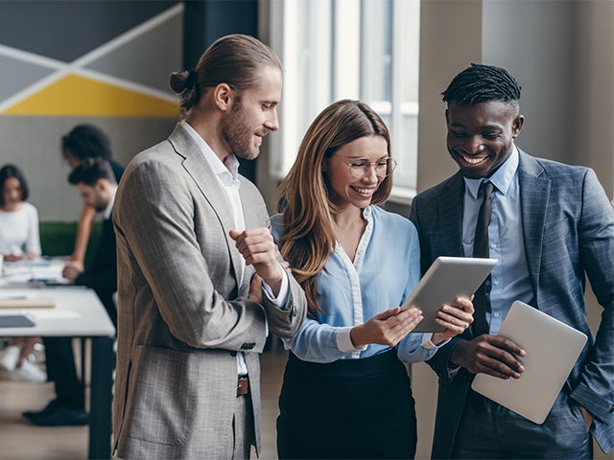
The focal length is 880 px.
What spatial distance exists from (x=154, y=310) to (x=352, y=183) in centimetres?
60

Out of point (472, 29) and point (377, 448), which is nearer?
point (377, 448)

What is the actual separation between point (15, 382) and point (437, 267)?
4.63 metres

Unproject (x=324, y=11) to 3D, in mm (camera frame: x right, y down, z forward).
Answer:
(124, -1526, 6156)

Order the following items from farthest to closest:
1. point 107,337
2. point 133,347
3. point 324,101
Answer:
point 324,101, point 107,337, point 133,347

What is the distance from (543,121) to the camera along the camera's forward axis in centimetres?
285

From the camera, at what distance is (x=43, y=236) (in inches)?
306

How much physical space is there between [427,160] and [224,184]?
1.44 meters

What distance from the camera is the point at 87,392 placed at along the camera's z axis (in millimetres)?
5676

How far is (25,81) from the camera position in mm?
7727

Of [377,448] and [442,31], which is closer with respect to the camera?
[377,448]

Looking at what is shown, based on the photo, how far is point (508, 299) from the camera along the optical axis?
7.19ft

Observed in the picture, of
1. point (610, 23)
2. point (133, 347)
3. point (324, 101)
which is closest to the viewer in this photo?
point (133, 347)

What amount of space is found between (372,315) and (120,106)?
244 inches

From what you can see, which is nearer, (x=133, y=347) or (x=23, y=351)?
(x=133, y=347)

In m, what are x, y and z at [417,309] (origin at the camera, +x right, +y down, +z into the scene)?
(0.25, 0.18, 2.03)

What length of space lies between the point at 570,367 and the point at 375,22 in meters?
3.64

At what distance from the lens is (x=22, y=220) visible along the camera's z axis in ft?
21.6

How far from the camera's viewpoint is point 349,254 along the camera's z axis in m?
2.24

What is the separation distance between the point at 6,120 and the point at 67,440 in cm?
395

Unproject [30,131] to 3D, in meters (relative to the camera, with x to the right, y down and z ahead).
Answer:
(-2.44, -0.87, 7.81)

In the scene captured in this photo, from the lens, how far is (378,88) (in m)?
5.32

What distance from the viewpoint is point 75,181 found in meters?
5.17
